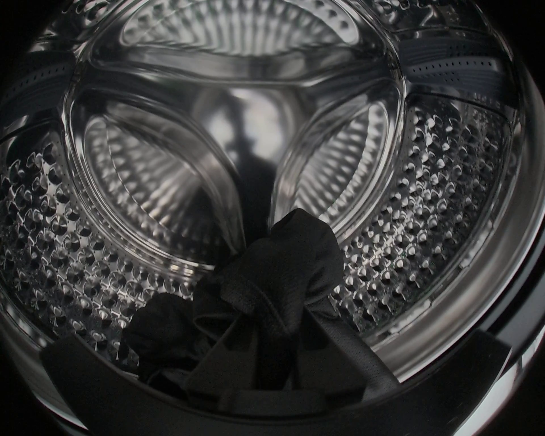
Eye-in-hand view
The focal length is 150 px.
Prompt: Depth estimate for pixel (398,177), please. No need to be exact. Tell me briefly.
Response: 20 cm, roughly.

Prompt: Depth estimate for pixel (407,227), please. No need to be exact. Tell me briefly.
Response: 18 cm, roughly.

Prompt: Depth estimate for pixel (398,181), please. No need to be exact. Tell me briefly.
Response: 20 cm, roughly.

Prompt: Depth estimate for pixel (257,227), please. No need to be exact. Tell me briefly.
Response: 17 cm, roughly.

